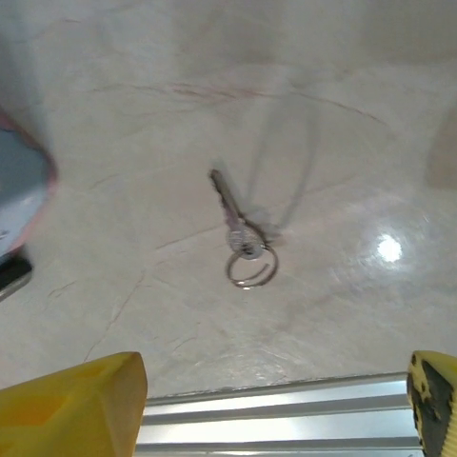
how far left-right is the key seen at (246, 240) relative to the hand 1.2 centimetres to the left
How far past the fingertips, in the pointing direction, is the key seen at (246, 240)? 6.9 centimetres
